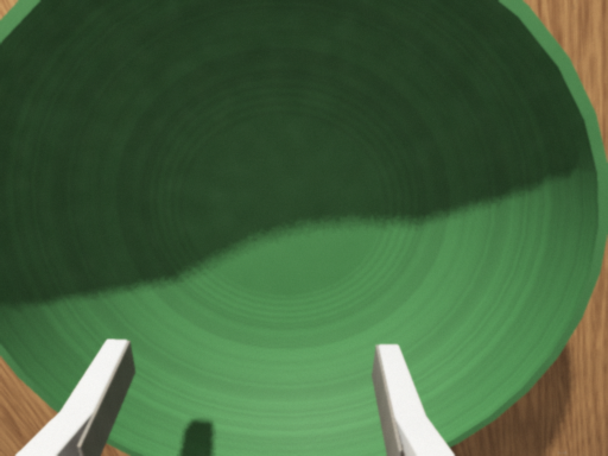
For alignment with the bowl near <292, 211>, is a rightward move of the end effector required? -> Yep
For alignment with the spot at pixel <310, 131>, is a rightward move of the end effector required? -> Yep
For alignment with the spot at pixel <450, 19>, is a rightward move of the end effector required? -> Yep
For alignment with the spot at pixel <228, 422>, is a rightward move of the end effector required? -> Nope
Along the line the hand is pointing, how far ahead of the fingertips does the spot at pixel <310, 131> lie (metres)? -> 0.057
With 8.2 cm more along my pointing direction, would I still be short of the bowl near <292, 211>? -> Nope
